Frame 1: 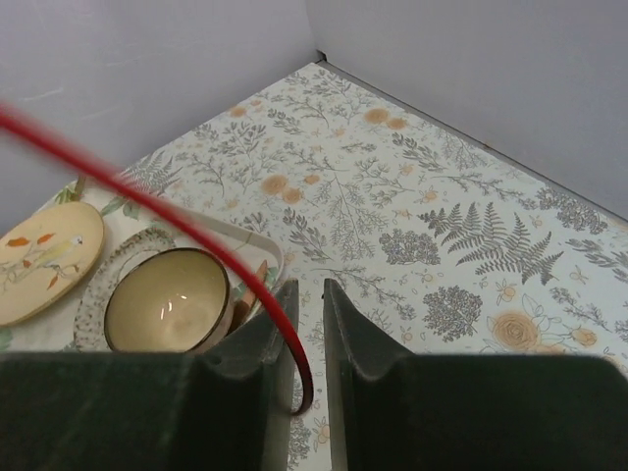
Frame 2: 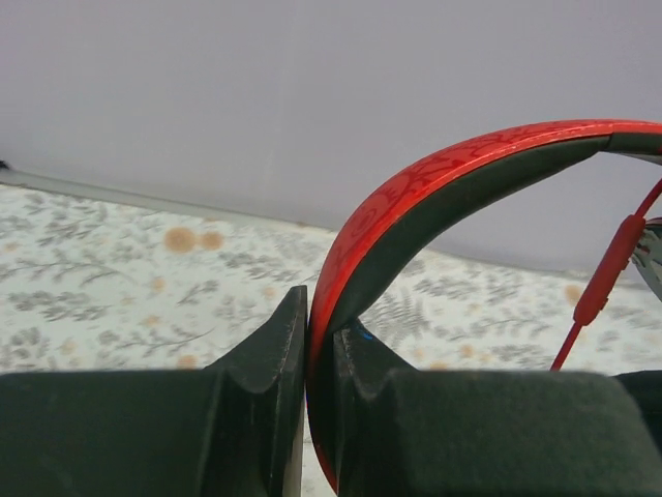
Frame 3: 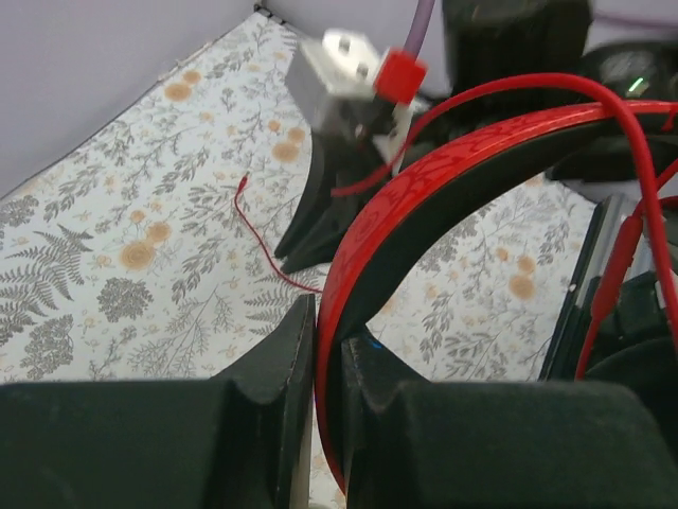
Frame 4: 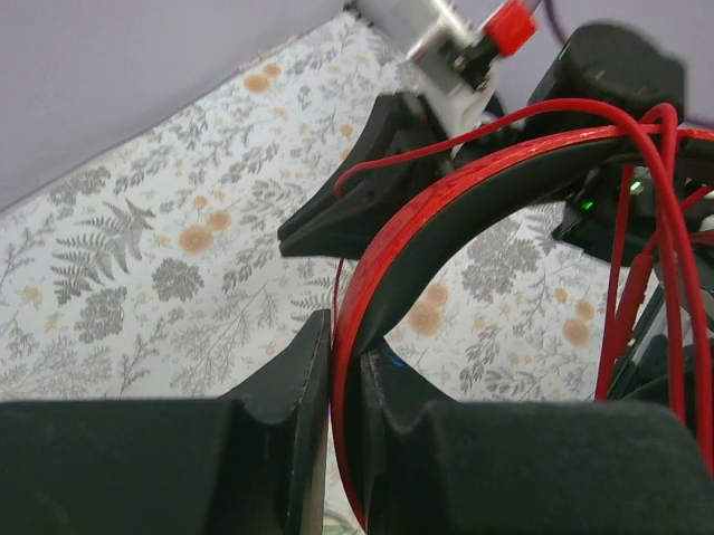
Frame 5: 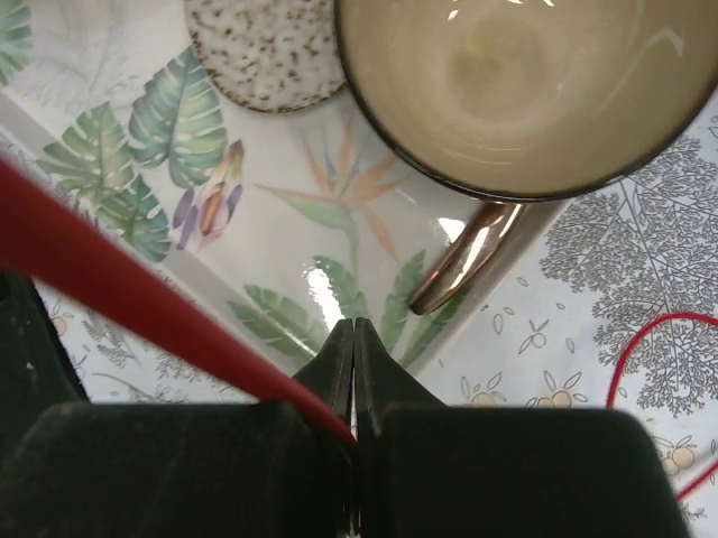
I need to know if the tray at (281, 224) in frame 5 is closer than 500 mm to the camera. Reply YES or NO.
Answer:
YES.
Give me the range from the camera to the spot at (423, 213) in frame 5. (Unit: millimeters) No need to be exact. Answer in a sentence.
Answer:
It's 213 mm away.
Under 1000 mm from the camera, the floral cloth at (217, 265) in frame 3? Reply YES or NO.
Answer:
YES.
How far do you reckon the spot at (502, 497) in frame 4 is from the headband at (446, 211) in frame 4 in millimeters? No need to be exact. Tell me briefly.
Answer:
Around 85 mm.
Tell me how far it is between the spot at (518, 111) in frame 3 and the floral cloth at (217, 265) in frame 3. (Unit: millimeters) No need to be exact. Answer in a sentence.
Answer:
I get 404 mm.
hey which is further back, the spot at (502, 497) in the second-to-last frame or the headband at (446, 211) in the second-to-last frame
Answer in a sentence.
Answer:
That would be the headband at (446, 211) in the second-to-last frame.
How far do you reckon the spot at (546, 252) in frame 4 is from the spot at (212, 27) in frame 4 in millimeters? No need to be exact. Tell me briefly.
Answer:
About 589 mm.
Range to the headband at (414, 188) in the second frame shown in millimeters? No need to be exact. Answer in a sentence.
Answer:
The depth is 102 mm.
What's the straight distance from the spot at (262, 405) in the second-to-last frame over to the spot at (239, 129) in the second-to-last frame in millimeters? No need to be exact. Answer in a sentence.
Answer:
That's roughly 643 mm.
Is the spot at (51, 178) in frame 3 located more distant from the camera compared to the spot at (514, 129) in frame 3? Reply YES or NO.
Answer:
YES.
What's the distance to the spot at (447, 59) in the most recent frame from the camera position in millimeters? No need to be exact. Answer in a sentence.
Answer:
Its depth is about 196 mm.
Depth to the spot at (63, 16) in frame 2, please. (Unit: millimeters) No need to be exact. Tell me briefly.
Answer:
Close to 354 mm.
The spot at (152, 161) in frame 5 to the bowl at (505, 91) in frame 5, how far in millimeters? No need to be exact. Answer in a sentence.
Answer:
It's about 179 mm.
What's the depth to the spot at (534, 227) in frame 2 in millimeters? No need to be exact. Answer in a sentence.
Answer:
The camera is 581 mm from the spot at (534, 227) in frame 2.
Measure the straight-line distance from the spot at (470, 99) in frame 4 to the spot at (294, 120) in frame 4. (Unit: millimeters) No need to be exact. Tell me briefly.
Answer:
Roughly 497 mm in a straight line.
